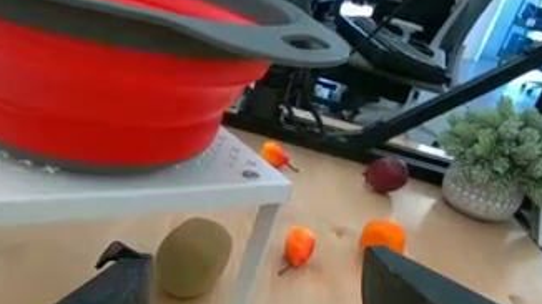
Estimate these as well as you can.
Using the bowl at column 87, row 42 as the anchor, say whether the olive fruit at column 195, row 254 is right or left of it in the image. Right.
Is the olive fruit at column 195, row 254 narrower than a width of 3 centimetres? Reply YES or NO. NO.
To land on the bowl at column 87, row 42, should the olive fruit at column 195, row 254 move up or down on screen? Up.
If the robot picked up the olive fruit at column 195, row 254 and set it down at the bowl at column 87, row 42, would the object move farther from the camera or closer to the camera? Closer.
